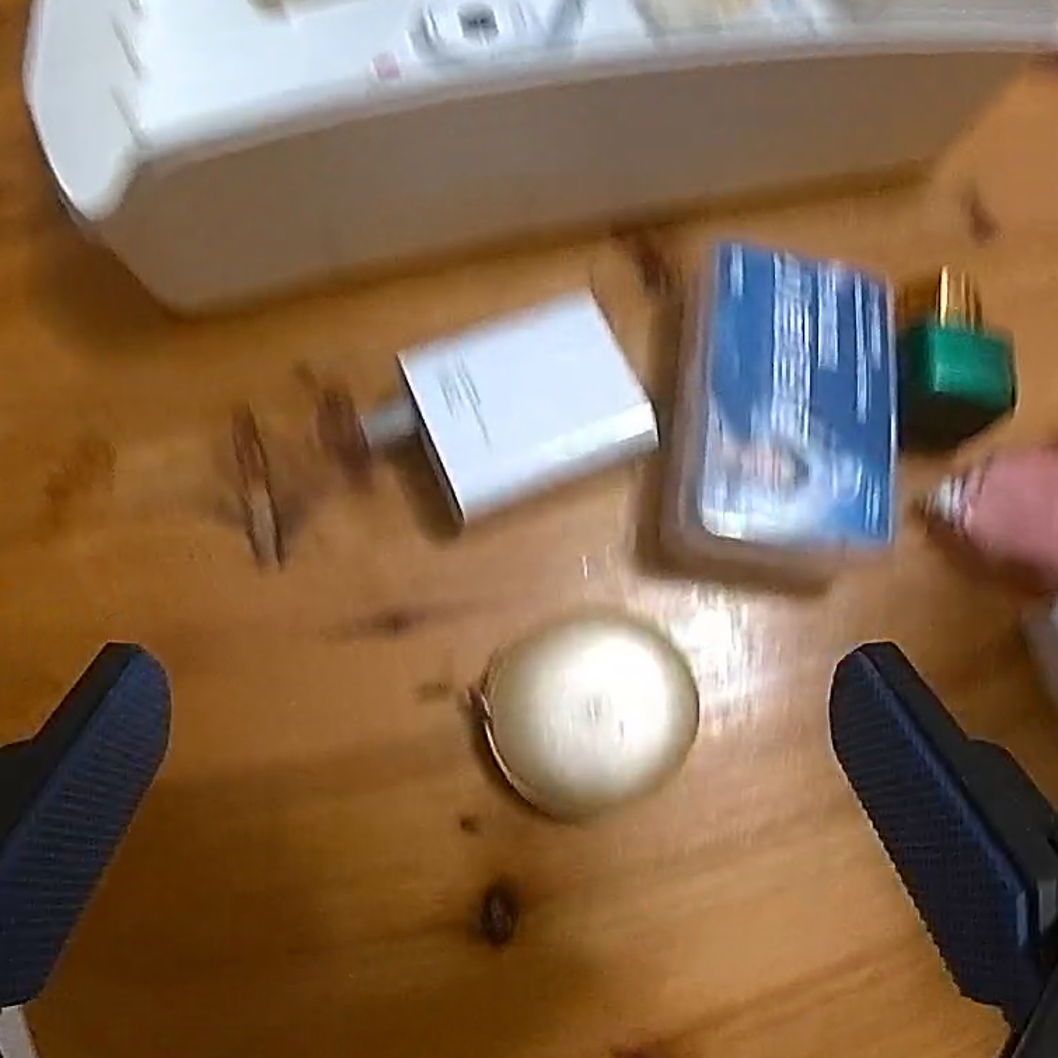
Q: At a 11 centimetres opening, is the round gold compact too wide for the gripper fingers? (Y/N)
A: N.
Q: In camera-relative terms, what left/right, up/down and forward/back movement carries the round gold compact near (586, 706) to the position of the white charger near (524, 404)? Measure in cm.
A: left by 1.4, up by 7.1, forward by 1.8
